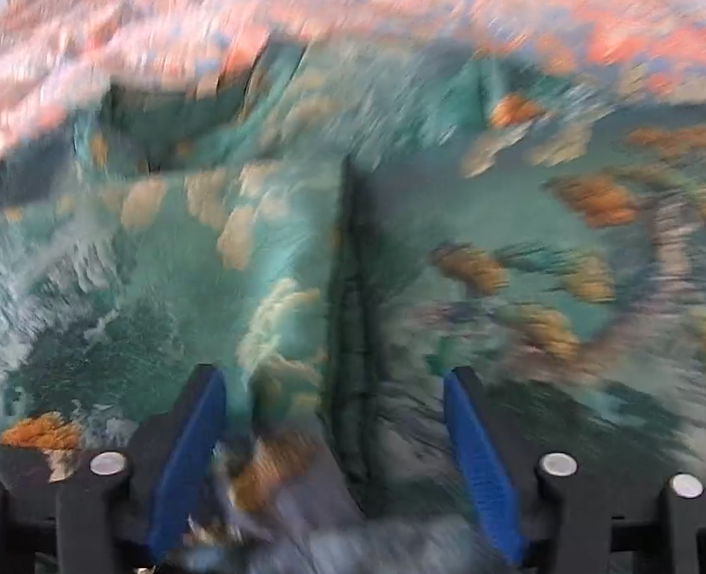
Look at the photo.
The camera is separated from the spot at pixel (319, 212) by 151mm.
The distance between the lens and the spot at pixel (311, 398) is 111mm.
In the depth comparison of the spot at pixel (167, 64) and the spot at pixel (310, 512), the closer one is the spot at pixel (310, 512).
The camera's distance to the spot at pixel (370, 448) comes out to 116mm.
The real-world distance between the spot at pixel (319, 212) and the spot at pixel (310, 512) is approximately 93mm.
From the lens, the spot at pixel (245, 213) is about 159mm away.
